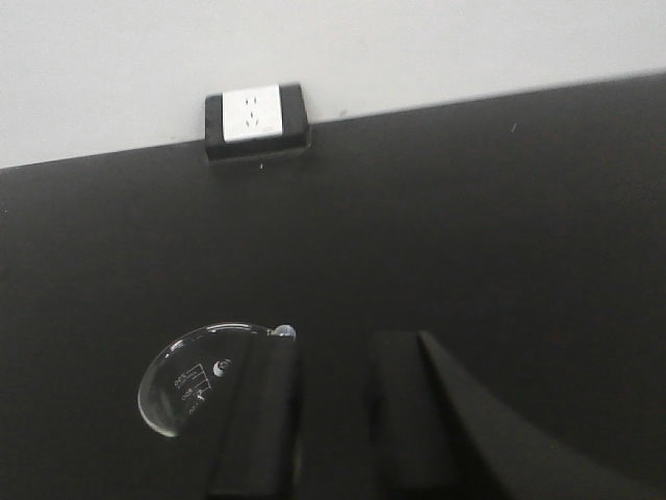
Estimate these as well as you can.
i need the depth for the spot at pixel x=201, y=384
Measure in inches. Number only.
12.6
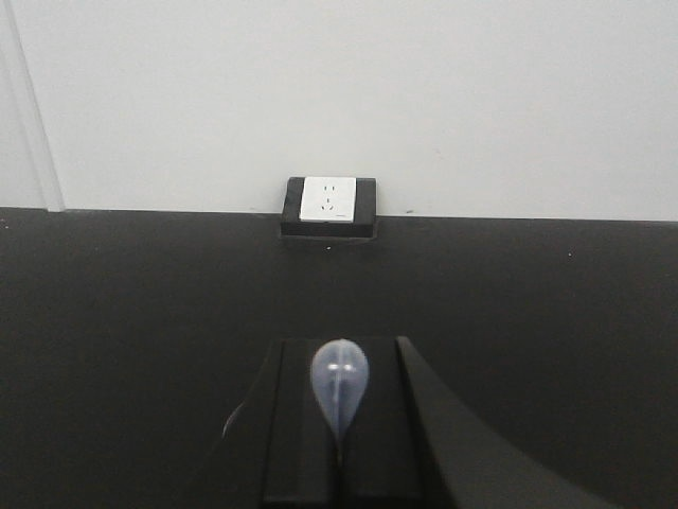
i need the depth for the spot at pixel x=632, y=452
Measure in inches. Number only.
16.7
